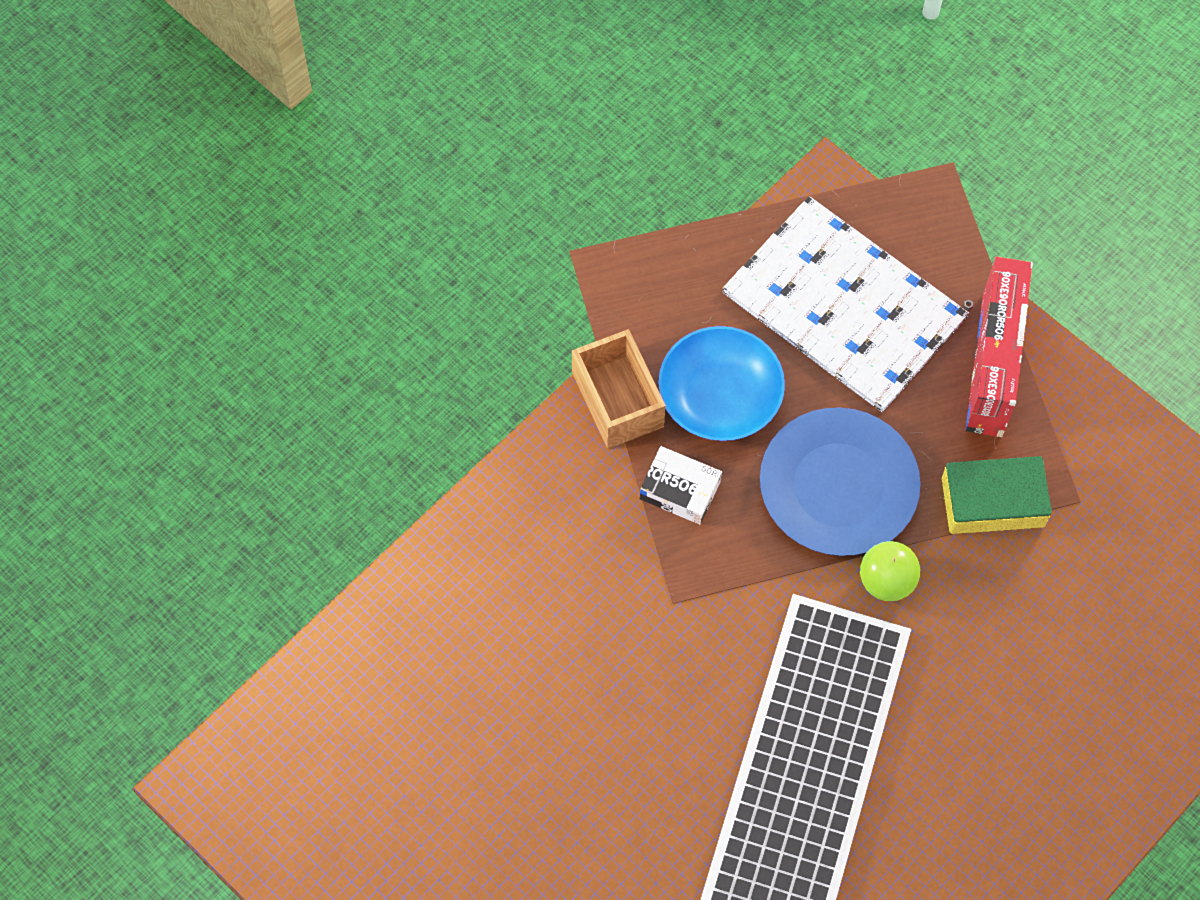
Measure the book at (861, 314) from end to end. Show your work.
True size ≈ 23.1 cm
Endpoints: (765, 242), (925, 362)
Size in pixels = √((925 - 765)² + (362 - 242)²) = 200 px
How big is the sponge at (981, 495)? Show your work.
True size ≈ 11.0 cm
Endpoints: (945, 498), (1047, 491)
Size in pixels = √((1047 - 945)² + (498 - 491)²) = 102 px
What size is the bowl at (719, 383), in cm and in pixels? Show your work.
True size ≈ 13.8 cm
Endpoints: (659, 383), (784, 383)
Size in pixels = 784 - 659 = 125 px
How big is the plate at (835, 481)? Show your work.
True size ≈ 17.3 cm
Endpoints: (760, 481), (919, 481)
Size in pixels = 919 - 760 = 159 px
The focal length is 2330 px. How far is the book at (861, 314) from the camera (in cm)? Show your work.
Depth = focal length × true size / size in pixels = 2330 × 23.1 / 200 = 269.1 cm
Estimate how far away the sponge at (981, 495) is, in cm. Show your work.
Depth = focal length × true size / size in pixels = 2330 × 11.0 / 102 = 251.3 cm
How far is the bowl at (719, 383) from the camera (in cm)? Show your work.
Depth = focal length × true size / size in pixels = 2330 × 13.8 / 125 = 257.2 cm
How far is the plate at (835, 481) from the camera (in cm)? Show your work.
Depth = focal length × true size / size in pixels = 2330 × 17.3 / 159 = 253.5 cm
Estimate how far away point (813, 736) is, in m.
2.420
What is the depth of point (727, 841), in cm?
237.8
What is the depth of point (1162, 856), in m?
3.325
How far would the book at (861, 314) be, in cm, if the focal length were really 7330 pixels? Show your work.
Depth = focal length × true size / size in pixels = 7330 × 23.1 / 200 = 846.6 cm
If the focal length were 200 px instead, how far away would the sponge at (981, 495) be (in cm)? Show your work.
Depth = focal length × true size / size in pixels = 200 × 11.0 / 102 = 21.6 cm
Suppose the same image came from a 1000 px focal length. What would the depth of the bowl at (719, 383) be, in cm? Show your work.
Depth = focal length × true size / size in pixels = 1000 × 13.8 / 125 = 110.4 cm
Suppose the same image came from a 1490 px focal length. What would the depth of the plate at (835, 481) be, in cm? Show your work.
Depth = focal length × true size / size in pixels = 1490 × 17.3 / 159 = 162.1 cm
